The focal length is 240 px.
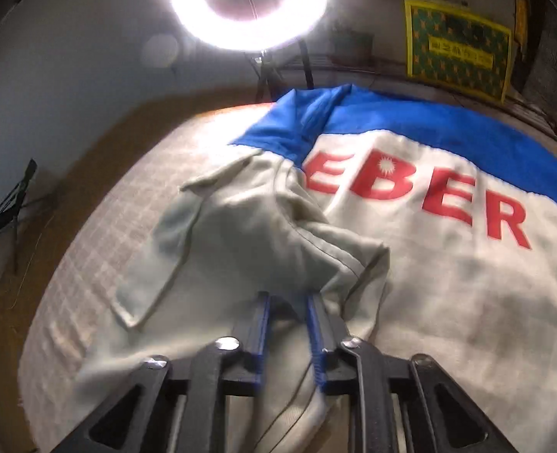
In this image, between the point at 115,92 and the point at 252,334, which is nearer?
the point at 252,334

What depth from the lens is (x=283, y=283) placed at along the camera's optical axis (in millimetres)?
119

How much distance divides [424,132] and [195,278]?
0.715 feet

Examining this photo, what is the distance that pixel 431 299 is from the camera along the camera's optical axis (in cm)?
9.7

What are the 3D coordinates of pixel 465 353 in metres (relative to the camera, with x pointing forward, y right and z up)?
(0.074, 0.089, -0.059)

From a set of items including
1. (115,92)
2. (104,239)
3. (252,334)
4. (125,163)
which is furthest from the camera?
(115,92)

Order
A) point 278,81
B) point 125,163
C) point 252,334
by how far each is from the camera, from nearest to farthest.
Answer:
1. point 252,334
2. point 278,81
3. point 125,163

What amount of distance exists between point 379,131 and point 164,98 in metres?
2.22

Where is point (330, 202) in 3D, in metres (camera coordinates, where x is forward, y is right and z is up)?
(0.150, 0.033, 0.015)

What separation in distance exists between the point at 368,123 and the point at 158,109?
193.3 cm

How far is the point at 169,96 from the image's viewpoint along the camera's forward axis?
172.7cm

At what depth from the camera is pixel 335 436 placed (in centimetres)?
7.0

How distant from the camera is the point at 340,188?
6.07 inches

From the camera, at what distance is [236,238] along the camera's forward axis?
13.0 cm

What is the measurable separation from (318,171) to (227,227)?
0.281ft

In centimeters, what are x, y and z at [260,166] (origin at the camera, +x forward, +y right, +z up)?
(16.1, -1.2, 4.1)

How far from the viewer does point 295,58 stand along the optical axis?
76.9 centimetres

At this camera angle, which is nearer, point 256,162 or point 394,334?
point 394,334

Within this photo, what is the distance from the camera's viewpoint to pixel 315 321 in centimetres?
9.0

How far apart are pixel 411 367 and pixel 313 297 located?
0.185 feet

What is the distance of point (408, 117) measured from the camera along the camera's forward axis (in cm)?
18.8

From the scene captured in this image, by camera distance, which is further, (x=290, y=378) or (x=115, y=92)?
(x=115, y=92)

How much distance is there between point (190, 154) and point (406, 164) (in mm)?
229
